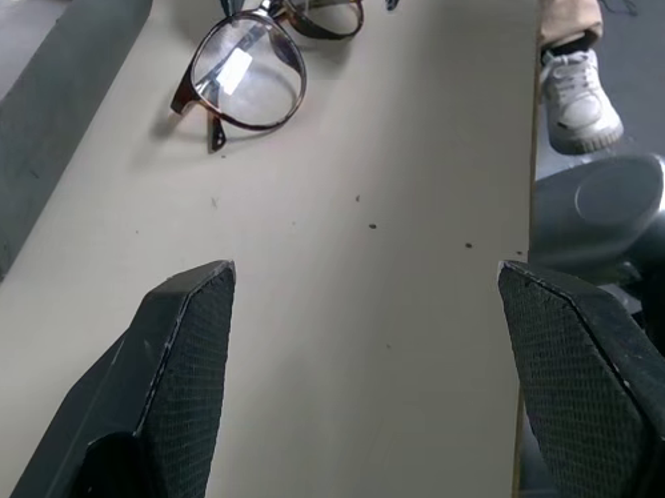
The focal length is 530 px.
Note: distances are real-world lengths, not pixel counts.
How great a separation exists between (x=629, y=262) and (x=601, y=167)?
0.083 meters

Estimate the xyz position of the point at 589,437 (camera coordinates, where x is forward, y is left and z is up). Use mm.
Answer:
(71, -34, -25)

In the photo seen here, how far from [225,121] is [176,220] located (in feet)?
0.159

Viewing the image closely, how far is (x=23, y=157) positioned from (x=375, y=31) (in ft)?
0.552

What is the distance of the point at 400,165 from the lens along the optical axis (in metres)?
0.213

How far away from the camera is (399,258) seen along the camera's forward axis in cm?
19.0

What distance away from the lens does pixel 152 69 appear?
0.771 ft

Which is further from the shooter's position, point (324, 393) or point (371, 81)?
point (371, 81)

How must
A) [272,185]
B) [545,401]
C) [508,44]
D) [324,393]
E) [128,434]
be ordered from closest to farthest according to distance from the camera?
1. [128,434]
2. [545,401]
3. [324,393]
4. [272,185]
5. [508,44]

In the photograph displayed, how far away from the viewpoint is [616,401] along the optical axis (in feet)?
0.216

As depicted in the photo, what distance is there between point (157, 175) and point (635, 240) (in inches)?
12.53

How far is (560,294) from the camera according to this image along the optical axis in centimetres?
8.1

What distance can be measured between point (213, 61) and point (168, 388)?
0.607 ft

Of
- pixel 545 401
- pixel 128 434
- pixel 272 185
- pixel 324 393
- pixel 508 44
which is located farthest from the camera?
pixel 508 44

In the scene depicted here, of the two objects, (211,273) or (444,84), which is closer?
(211,273)

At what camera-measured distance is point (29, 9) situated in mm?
250

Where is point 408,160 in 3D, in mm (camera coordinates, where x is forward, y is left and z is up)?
(215, -31, 36)

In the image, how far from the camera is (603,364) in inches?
2.70

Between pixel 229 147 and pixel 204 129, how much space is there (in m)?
0.015

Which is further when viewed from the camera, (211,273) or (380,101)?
(380,101)

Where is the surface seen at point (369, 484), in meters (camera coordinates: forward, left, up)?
(0.147, -0.010, -0.065)

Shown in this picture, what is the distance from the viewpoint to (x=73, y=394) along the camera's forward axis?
2.57 inches

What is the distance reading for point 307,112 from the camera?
0.226 m
